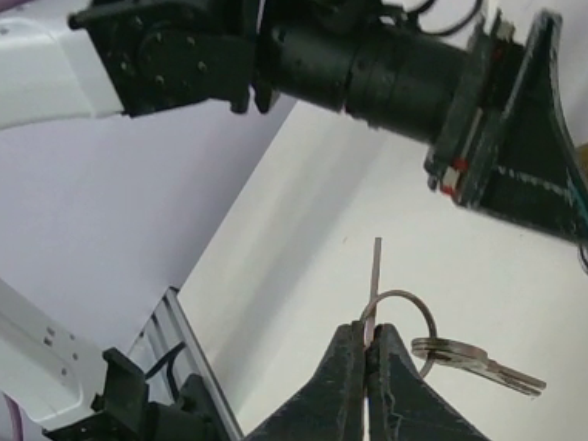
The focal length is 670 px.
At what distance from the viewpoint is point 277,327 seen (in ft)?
2.15

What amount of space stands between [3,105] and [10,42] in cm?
3.7

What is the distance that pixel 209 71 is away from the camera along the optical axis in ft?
1.14

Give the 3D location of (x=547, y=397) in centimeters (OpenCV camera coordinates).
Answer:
(14.7, 10.3, 36.8)

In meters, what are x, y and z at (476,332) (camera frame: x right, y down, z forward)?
(0.124, 0.076, 0.438)

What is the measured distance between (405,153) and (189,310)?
372 millimetres

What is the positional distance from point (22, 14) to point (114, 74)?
0.177 ft

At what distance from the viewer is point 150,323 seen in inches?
36.28

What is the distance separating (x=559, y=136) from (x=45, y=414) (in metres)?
0.44

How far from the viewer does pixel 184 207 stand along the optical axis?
2.957ft

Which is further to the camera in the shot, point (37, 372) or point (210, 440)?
point (210, 440)

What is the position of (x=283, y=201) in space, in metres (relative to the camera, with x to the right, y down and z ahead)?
(-0.010, -0.021, 0.770)

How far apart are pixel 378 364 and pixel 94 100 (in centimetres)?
28.9

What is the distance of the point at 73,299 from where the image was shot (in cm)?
89.0

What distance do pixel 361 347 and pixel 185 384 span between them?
2.074ft

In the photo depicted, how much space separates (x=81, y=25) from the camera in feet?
1.11

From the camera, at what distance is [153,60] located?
342mm

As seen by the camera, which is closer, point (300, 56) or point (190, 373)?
point (300, 56)

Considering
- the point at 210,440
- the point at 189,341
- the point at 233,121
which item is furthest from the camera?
the point at 233,121

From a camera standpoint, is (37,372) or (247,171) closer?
(37,372)

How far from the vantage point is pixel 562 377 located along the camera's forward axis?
0.37m

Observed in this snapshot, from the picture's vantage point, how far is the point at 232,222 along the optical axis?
862 mm

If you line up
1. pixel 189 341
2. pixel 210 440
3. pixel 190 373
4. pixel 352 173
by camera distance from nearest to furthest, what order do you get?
1. pixel 210 440
2. pixel 352 173
3. pixel 190 373
4. pixel 189 341
